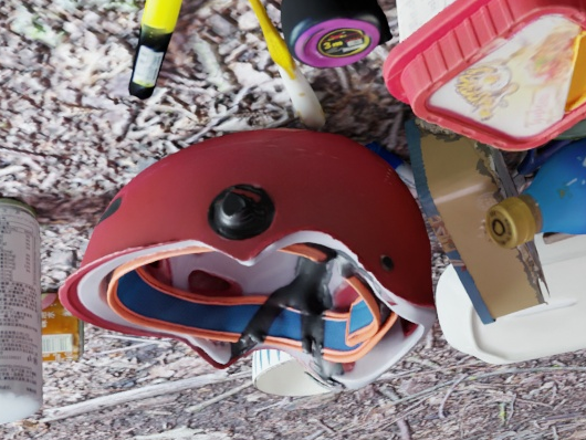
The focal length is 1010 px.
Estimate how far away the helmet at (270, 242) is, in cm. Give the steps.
Edges: (59, 289), (432, 289)
Actual span ≈ 25.4 cm
Span in the image = 432 - 59 = 373 px
Depth = focal length * actual span / span in the image = 1010 * 25.4 / 373 = 68.8 cm
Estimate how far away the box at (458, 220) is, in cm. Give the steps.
Edges: (414, 118), (489, 323)
Actual span ≈ 16.1 cm
Span in the image = sqrt((489 - 414)^2 + (323 - 118)^2) = 218 px
Depth = focal length * actual span / span in the image = 1010 * 16.1 / 218 = 74.6 cm
